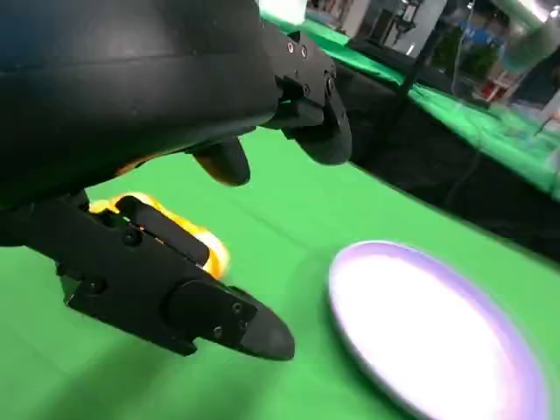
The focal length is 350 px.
The point at (404,154) or the point at (462,386): which one is farther away from the camera?
The point at (404,154)

If you measured from the camera, would the point at (18,286) or the point at (276,278) be closer?
The point at (18,286)

Is the point at (134,189) or the point at (373,195) the nearer one?
The point at (134,189)

Check: the point at (267,245) nearer than 20 centimetres to camera?
No

